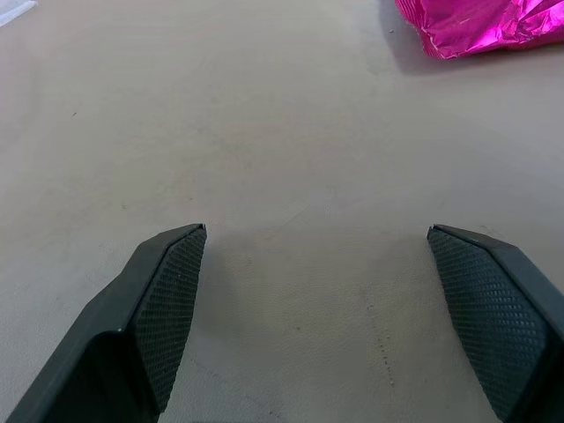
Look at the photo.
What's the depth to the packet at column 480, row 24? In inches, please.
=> Approx. 5.6 in
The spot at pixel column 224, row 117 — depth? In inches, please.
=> Approx. 5.5 in
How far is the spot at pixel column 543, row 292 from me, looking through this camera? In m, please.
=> Approx. 0.062 m
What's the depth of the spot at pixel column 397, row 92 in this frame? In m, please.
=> Approx. 0.141 m
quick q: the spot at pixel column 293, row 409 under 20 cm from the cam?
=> Yep
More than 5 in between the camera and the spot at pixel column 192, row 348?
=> Nope
